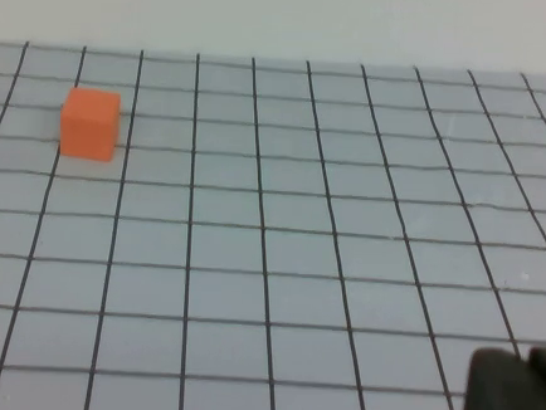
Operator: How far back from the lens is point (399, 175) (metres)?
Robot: Maybe 0.567 m.
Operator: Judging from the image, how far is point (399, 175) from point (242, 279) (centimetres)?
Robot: That's roughly 16.5 cm.
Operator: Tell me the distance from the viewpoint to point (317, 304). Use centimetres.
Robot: That's 46.0 cm.
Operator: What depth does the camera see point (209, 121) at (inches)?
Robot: I'd say 23.0 in.
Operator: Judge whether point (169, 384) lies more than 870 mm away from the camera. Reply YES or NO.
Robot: NO
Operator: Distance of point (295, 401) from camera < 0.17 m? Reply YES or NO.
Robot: NO
